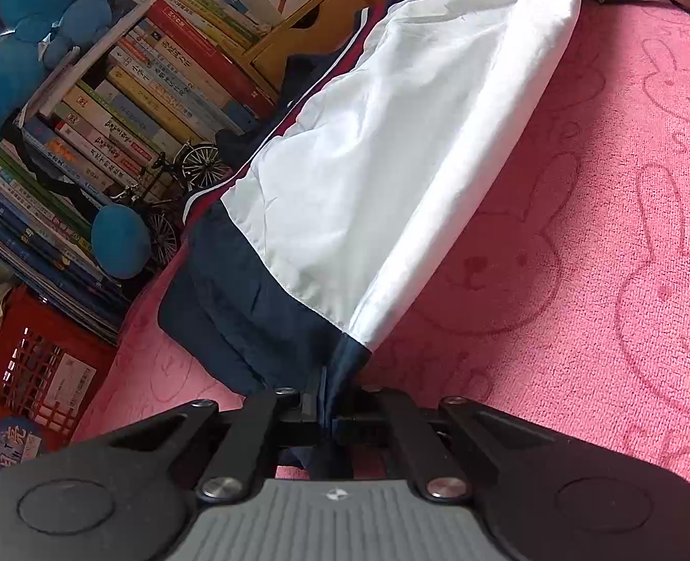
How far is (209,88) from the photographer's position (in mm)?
417

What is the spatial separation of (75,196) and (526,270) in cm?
40.4

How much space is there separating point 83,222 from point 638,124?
0.464m

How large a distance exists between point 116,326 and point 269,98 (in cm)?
33.0

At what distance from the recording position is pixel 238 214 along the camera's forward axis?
0.695ft

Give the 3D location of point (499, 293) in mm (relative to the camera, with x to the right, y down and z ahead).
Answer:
(61, 5, 143)

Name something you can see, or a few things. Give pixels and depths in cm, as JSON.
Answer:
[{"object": "pink rabbit-print blanket", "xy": [618, 259], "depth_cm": 11.6}, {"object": "yellow wooden box", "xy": [316, 14], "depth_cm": 44.2}, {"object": "small model bicycle", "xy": [194, 168], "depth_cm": 40.5}, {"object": "white garment", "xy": [388, 157], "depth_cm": 17.0}]

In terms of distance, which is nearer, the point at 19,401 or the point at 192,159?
the point at 19,401

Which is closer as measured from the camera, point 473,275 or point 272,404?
point 272,404

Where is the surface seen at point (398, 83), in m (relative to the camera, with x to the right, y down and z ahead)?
(0.029, -0.103, 0.179)

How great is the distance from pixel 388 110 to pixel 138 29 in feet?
1.266

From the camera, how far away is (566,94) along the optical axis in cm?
17.6

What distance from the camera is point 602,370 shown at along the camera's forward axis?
102 millimetres

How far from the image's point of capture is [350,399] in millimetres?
112

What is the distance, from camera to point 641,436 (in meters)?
0.082

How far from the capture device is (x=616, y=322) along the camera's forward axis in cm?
10.6

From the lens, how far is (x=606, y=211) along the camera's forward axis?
0.128 m
